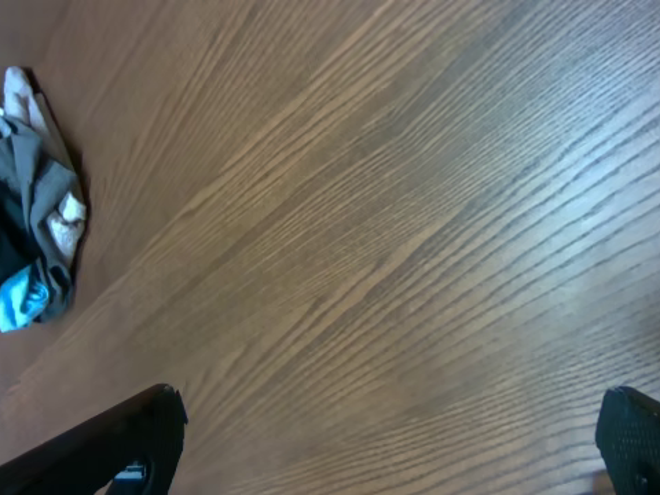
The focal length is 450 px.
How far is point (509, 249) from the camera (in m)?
0.292
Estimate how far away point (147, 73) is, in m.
0.505
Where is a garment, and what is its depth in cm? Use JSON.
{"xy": [19, 300], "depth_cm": 57.8}
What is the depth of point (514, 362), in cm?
29.4
